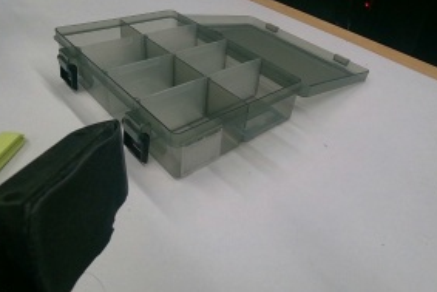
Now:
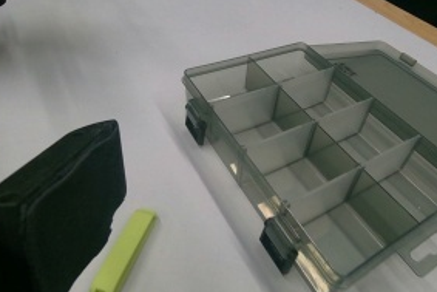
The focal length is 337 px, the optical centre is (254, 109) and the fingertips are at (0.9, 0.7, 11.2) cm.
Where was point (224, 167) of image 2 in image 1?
[98, 104]
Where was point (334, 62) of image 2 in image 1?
[203, 25]
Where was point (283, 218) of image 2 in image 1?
[135, 112]
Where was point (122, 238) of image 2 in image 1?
out of view
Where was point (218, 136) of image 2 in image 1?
[89, 77]
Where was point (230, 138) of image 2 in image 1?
[94, 67]
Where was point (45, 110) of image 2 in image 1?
out of view
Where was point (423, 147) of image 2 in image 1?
[265, 68]
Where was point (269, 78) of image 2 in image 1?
[137, 31]
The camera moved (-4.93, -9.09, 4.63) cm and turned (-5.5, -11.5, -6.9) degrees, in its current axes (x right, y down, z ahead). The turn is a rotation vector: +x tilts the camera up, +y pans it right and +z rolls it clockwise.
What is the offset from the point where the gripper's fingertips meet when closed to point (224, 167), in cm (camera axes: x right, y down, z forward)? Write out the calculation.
Match in image 1: (98, 104)
Lens distortion: small
With the camera's turn undone = (98, 104) rotated by (5.5, 11.5, 6.9) degrees = (177, 59)
Disparity in y = 59 - 167 = -108 px
Pixels from centre = 59 - 109 = -50 px
Depth = (focal length * move down - pixels from centre * move ahead) / disparity = (337 * (-9.09) - (-50) * 4.63) / (-108) = (-3063.33 - (-231.5)) / (-108) = -2831.83 / (-108) = 26.2 cm
Right of the camera = (x - centre x) * depth / focal length = (224 - 254) * 26.2 / 337 = -2.3 cm
Down from the camera = (y - centre y) * depth / focal length = (167 - 109) * 26.2 / 337 = 4.5 cm
From the fingertips = (right, down, depth) - fingertips = (-2.3, 4.5, 26.2) - (0.9, 0.7, 11.2) = (-3.2, 3.8, 15.0) cm
Would the fingertips close on that exact spot? no
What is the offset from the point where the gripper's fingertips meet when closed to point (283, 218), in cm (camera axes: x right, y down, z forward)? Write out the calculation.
Match in image 1: (135, 112)
Lens distortion: small
With the camera's turn undone = (135, 112) rotated by (5.5, 11.5, 6.9) degrees = (209, 70)
Disparity in y = 70 - 218 = -148 px
Pixels from centre = 70 - 109 = -39 px
Depth = (focal length * move down - pixels from centre * move ahead) / disparity = (337 * (-9.09) - (-39) * 4.63) / (-148) = (-3063.33 - (-180.57)) / (-148) = -2882.76 / (-148) = 19.5 cm
Right of the camera = (x - centre x) * depth / focal length = (283 - 254) * 19.5 / 337 = 1.7 cm
Down from the camera = (y - centre y) * depth / focal length = (218 - 109) * 19.5 / 337 = 6.3 cm
From the fingertips = (right, down, depth) - fingertips = (1.7, 6.3, 19.5) - (0.9, 0.7, 11.2) = (0.8, 5.6, 8.3) cm
Would the fingertips close on that exact spot? no
